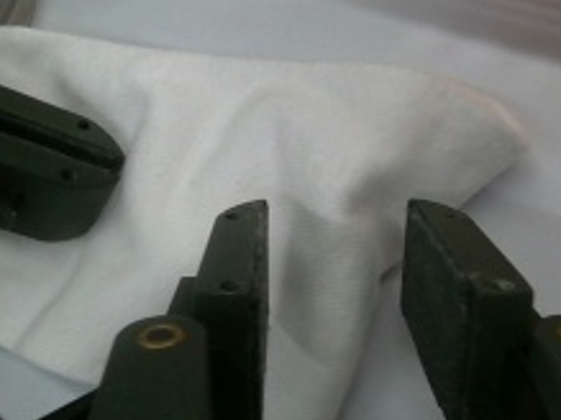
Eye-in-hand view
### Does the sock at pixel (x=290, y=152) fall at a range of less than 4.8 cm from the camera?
no

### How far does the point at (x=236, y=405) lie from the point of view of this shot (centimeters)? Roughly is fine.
7

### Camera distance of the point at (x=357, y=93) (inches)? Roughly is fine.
4

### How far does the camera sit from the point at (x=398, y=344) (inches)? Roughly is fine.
4

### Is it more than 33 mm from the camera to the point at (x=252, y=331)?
yes

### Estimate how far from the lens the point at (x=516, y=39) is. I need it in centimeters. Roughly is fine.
14

